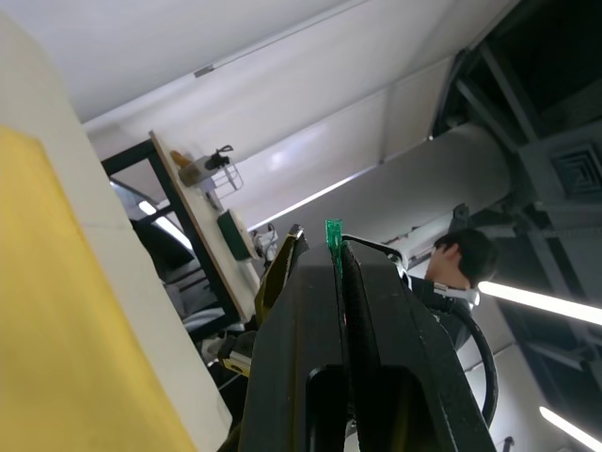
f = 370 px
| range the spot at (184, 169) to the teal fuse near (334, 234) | 1290 mm |
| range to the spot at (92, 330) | 406 mm |
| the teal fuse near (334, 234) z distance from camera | 99 mm |
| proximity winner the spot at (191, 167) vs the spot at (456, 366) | The spot at (456, 366) |
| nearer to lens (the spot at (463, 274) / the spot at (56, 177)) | The spot at (56, 177) |
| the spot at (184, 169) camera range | 1303 mm |
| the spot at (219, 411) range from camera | 680 mm |
